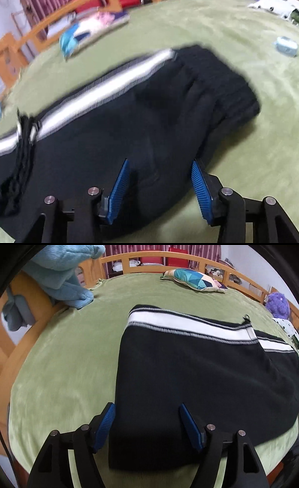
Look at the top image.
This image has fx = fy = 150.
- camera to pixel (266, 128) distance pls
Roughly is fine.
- around 0.15 metres
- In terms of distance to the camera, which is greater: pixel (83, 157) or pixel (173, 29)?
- pixel (173, 29)
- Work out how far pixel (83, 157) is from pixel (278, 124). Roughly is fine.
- around 0.25 metres
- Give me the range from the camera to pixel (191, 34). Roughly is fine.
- around 0.37 metres
